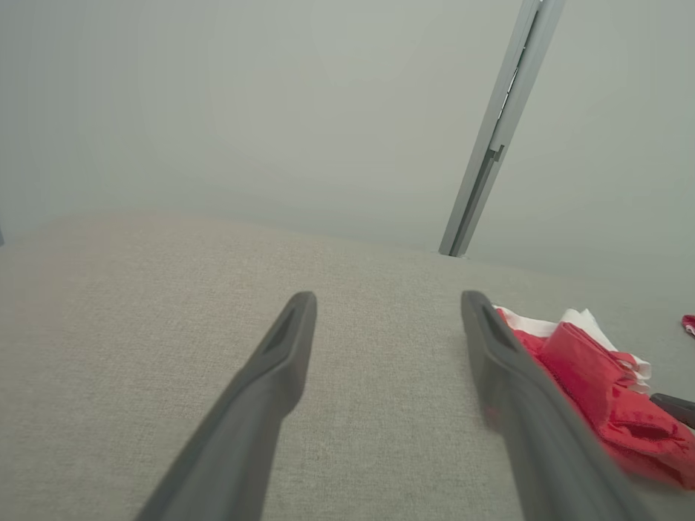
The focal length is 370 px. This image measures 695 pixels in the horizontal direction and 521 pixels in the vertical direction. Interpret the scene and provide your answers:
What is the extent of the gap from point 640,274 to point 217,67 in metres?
1.035

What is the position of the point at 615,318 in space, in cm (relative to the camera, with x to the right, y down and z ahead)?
(34.4, 7.6, 43.5)

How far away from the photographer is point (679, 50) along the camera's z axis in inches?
23.20

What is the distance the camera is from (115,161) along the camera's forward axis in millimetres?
715

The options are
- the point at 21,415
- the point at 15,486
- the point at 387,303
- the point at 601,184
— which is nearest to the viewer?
the point at 15,486

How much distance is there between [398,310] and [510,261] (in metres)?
0.568

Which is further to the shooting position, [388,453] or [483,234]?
[483,234]

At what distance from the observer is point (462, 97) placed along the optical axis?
64.2cm

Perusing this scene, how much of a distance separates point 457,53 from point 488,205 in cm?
31.0

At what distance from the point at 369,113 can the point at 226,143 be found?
0.877 feet

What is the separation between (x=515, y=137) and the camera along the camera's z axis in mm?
691

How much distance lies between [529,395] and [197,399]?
238mm

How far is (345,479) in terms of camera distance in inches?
8.69

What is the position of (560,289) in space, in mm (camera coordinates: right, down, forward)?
(296, 41, 481)

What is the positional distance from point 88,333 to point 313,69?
0.522 m

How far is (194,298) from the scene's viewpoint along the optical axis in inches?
13.46

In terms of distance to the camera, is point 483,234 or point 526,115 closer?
point 526,115

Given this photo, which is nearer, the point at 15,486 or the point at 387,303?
the point at 15,486

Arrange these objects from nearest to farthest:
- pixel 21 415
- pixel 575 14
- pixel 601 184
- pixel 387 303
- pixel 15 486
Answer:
pixel 15 486 → pixel 21 415 → pixel 387 303 → pixel 575 14 → pixel 601 184

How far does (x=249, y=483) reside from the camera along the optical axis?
0.065m

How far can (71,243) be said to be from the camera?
0.399m

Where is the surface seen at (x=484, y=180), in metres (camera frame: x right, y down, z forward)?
(0.283, -0.166, 0.732)

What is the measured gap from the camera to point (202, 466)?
0.201 ft
